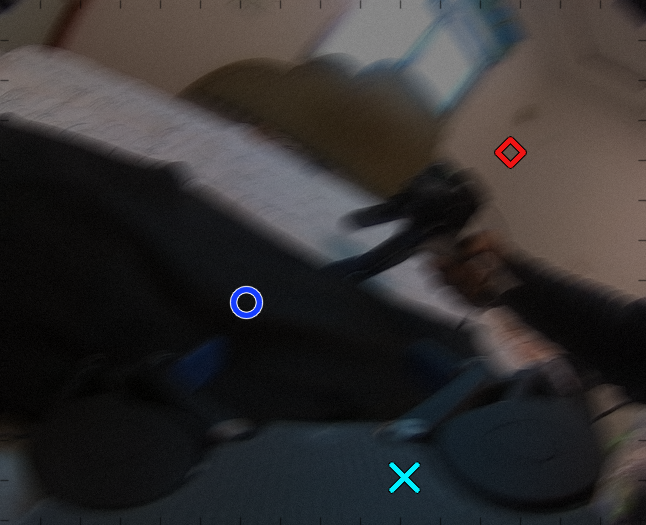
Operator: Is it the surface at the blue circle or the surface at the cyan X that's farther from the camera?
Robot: The surface at the blue circle
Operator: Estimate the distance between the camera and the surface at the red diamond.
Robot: 2.114 metres
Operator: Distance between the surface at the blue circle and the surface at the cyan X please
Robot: 0.154 metres
